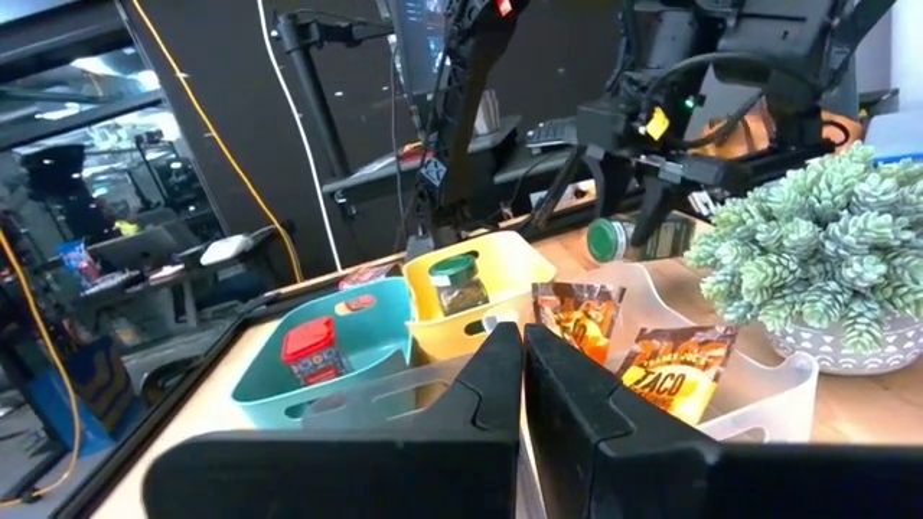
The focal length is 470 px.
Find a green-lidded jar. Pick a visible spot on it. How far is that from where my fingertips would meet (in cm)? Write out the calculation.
Where the fingertips would meet: pixel (509, 345), depth ≈ 11.0 cm
Green-lidded jar: pixel (453, 278), depth ≈ 40.9 cm
Forward = object depth - fingertip depth = 40.9 - 11.0 = 29.9 cm
Right of the fingertips ≈ -2.1 cm
Down from the fingertips ≈ -0.6 cm
Straight-line distance = sqrt(forward^2 + right^2 + down^2) = sqrt(29.9^2 + (-2.1)^2 + (-0.6)^2) = 30.0 cm
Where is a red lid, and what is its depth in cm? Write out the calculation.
Location: (309, 339)
Edges: (282, 350), (334, 327)
Size in pixels = sqrt((334 - 282)^2 + (350 - 327)^2) = 57 px
Physical size ≈ 4.8 cm
Distance from the camera = focal length * physical size / size in pixels = 470 * 4.8 / 57 = 39.6 cm
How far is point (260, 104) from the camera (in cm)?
270.2
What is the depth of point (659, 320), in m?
0.365
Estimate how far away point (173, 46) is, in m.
2.650
